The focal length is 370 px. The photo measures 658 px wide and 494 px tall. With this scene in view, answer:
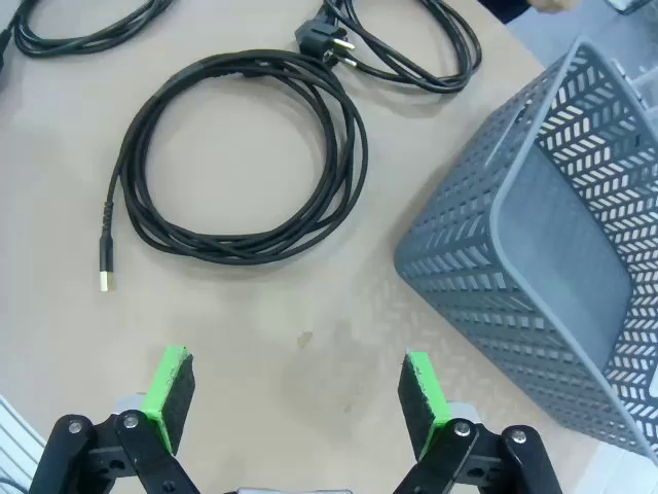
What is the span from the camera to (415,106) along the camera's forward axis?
0.296 metres

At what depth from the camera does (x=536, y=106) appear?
18.5 cm

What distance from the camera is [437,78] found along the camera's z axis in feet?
0.911

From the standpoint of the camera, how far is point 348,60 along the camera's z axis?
10.44 inches

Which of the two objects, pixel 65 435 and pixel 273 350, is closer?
pixel 65 435

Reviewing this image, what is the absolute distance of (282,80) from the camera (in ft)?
0.835

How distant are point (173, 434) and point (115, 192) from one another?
192mm

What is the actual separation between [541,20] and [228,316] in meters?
2.171

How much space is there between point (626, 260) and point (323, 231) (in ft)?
1.185

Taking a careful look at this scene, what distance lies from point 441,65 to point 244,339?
29.3cm

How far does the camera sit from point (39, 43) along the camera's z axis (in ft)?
0.686

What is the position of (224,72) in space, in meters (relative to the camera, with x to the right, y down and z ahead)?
(-0.076, -0.133, 0.243)

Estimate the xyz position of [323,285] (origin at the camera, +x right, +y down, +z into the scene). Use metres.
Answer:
(-0.004, 0.021, 0.258)

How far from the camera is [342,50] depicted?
0.255 m

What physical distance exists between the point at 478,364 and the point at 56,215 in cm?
34.4

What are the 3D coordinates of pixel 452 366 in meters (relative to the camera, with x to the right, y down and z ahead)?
(0.098, 0.088, 0.276)

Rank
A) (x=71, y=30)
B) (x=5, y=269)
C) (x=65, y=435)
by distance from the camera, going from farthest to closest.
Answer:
(x=71, y=30), (x=5, y=269), (x=65, y=435)

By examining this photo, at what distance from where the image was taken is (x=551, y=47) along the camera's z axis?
152.6 centimetres

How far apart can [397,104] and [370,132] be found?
0.128ft

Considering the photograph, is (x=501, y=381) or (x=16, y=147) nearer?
(x=16, y=147)

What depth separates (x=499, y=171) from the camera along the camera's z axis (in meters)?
0.173

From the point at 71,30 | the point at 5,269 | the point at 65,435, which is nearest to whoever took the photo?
the point at 65,435

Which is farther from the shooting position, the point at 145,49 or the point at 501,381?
the point at 501,381
